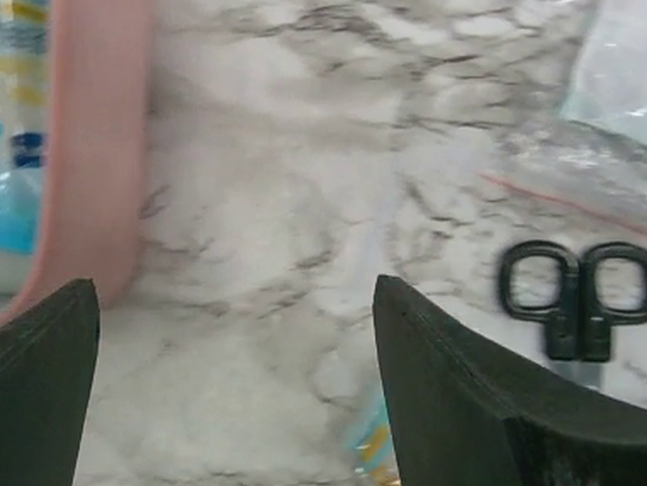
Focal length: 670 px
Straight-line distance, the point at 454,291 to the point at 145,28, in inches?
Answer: Approximately 6.8 inches.
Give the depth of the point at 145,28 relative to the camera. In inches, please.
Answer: Roughly 10.9 inches from the viewpoint.
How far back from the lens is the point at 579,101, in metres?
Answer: Looks like 0.271 metres.
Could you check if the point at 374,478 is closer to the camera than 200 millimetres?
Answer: No
